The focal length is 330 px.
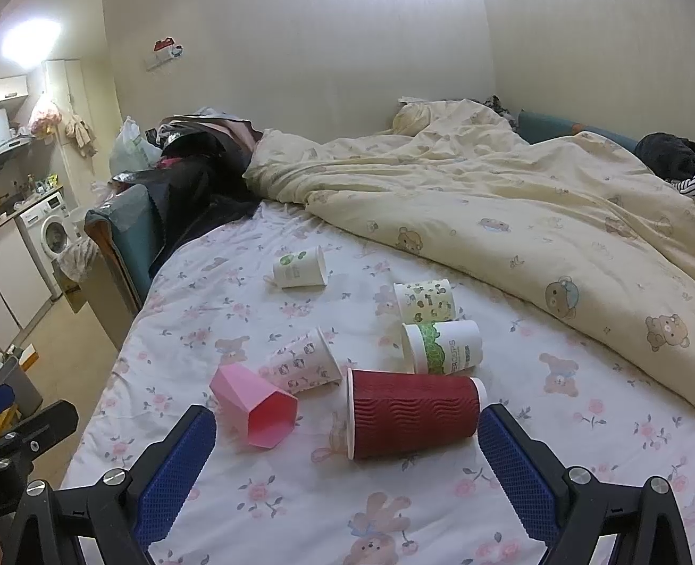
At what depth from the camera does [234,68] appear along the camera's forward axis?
52.14 inches

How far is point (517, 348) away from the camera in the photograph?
0.357 metres

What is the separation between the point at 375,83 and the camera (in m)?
1.442

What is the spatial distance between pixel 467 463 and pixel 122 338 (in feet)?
3.658

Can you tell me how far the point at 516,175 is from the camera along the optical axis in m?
0.720

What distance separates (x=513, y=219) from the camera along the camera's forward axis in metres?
0.513

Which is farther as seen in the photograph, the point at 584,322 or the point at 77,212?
the point at 77,212

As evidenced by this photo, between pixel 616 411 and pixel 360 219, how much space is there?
559mm

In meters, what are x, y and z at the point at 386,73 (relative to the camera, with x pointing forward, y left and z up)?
(1.422, -0.196, 1.078)

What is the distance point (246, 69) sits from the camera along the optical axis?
1337 millimetres

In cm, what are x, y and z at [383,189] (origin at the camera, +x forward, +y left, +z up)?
(72.5, -8.1, 21.3)

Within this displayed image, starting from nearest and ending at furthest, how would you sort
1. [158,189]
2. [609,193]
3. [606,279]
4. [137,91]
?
[606,279] → [609,193] → [158,189] → [137,91]

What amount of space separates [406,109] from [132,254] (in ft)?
3.831

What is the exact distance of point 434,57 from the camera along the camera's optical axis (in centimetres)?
139.1

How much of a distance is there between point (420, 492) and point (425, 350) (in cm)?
14.2

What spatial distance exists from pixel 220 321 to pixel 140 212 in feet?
1.173

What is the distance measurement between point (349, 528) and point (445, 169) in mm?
855

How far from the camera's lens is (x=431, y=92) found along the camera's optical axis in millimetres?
1475

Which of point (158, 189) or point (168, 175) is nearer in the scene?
point (158, 189)

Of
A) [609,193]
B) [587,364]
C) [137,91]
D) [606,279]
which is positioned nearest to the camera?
[587,364]

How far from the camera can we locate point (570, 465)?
21.8 cm

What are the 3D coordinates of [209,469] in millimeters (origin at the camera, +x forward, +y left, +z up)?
(276, 144, -190)

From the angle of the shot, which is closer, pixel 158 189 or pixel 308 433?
pixel 308 433
